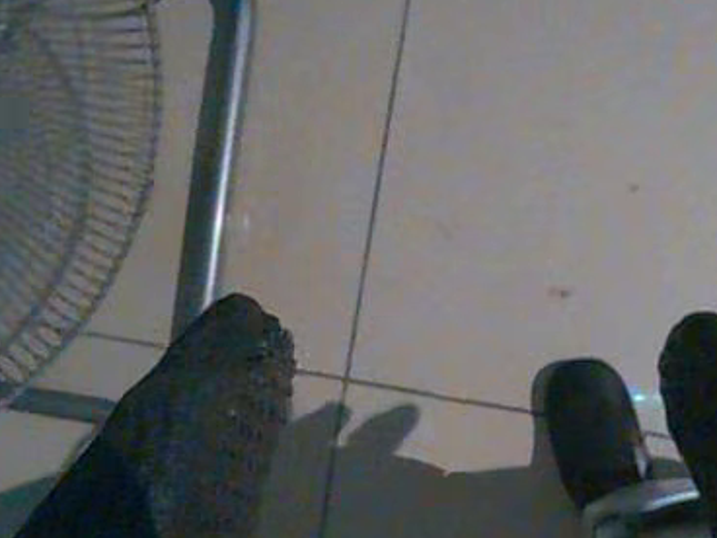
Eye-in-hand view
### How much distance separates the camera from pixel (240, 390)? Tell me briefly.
Relative to the camera, pixel (240, 390) sits at a depth of 0.087 metres.

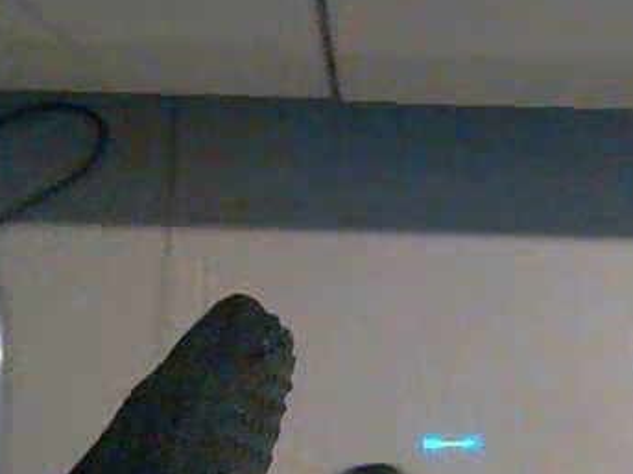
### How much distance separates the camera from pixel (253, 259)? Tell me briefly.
Relative to the camera, pixel (253, 259) sits at a depth of 0.651 metres.

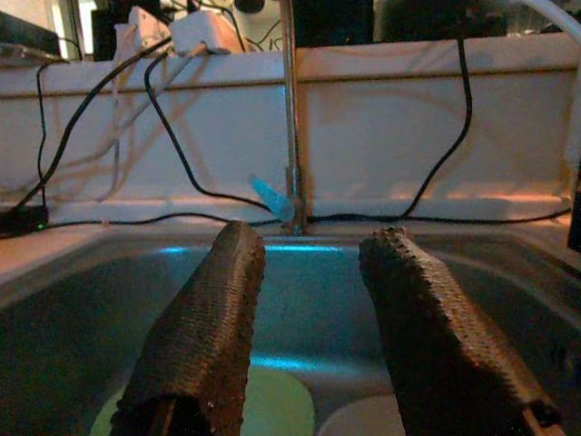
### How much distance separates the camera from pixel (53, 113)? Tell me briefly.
Relative to the camera, pixel (53, 113) sits at a depth of 0.532 metres.

